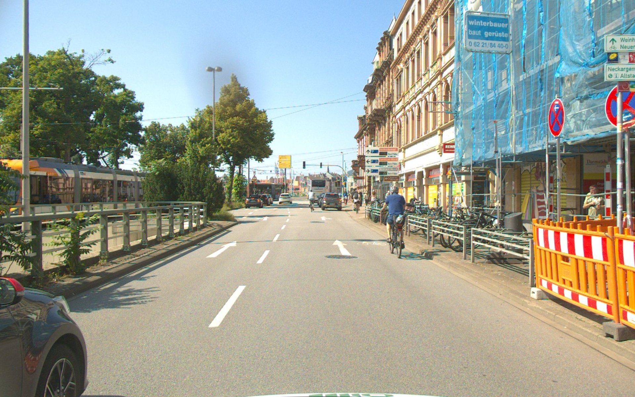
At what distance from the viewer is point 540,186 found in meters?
19.3

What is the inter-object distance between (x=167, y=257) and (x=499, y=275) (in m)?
8.80

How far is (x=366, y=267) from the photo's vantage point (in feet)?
37.6

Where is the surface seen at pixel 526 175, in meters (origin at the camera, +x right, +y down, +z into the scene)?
(7.73, -0.73, 20.25)

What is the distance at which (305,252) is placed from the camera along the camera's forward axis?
14578 millimetres

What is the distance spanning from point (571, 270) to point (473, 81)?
47.6ft

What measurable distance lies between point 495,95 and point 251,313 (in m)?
13.2

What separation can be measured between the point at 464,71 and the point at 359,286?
14.5 m

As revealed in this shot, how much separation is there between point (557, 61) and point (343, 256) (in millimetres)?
7033

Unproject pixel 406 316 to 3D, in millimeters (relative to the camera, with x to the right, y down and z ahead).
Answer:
(1102, 1520, 7028)

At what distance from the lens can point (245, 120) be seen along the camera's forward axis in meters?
56.9

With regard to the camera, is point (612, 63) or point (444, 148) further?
point (444, 148)

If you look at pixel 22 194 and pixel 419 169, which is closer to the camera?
pixel 22 194

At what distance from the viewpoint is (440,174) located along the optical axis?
106 feet

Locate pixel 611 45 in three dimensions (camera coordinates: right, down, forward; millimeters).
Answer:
(3464, -1712, 6402)

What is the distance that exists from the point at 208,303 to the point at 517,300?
15.2ft

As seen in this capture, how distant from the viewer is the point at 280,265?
470 inches

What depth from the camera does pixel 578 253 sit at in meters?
6.58

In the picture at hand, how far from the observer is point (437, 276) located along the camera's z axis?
10427mm

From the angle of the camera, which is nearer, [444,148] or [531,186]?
[531,186]

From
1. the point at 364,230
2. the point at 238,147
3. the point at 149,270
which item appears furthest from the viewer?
the point at 238,147

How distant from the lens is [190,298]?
8403mm

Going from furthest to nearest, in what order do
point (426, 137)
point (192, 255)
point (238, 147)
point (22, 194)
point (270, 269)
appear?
point (238, 147) > point (426, 137) > point (192, 255) > point (270, 269) > point (22, 194)
